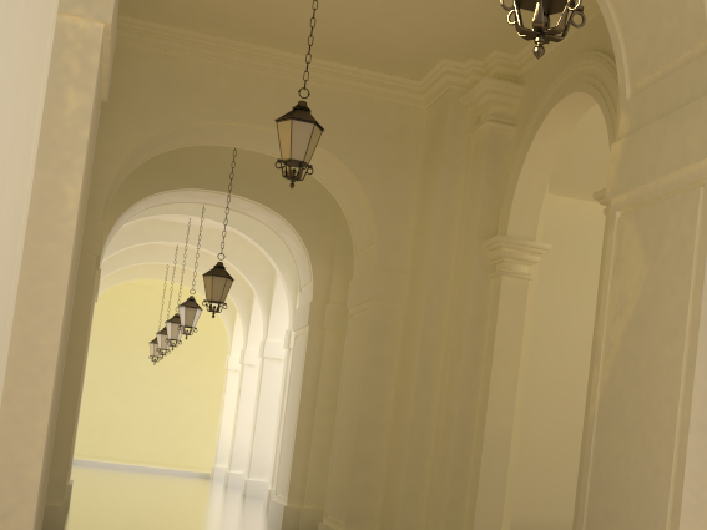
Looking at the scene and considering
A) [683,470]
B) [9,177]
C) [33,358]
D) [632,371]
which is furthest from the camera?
[632,371]

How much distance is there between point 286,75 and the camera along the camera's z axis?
14.9m

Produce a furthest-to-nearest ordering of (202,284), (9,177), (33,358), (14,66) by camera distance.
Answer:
1. (202,284)
2. (33,358)
3. (9,177)
4. (14,66)

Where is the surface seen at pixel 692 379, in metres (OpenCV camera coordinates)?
(2.04, 0.68, 6.40)

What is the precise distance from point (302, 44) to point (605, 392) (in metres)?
8.19

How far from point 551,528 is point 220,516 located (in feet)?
20.1

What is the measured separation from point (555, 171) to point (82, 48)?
14050mm

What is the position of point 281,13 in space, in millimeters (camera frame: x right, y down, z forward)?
(-842, -2973, 13503)

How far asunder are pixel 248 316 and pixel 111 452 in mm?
10775

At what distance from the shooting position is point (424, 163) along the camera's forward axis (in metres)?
15.0

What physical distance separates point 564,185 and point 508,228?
7129mm

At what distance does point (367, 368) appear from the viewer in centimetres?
1467

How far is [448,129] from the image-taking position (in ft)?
46.9

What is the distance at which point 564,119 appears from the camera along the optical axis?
40.7ft

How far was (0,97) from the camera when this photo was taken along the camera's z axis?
179 centimetres

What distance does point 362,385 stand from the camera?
14.6 metres

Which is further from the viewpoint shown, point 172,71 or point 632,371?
point 172,71

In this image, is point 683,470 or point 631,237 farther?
point 631,237

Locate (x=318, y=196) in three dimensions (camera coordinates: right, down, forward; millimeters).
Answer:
(-597, -1179, 19502)

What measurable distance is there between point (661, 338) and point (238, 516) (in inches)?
584

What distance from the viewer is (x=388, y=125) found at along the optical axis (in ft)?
49.8

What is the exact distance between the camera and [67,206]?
5698 millimetres

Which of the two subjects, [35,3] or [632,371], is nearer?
[35,3]
